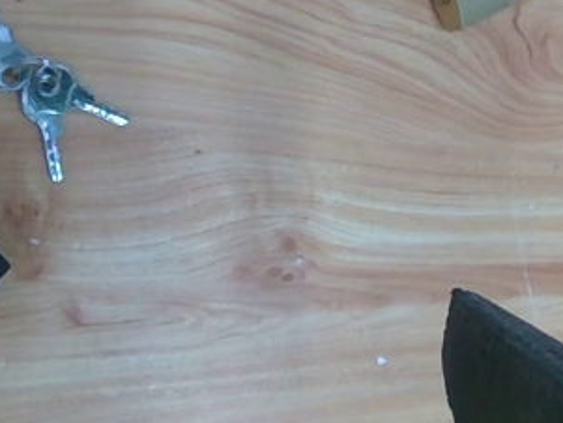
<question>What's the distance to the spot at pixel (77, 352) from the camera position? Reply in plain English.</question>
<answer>Depth: 25.5 cm.</answer>
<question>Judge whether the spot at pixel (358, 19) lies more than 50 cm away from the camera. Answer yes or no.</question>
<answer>No.</answer>
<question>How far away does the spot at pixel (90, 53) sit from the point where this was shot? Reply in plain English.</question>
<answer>The spot at pixel (90, 53) sits about 25.2 cm away.</answer>
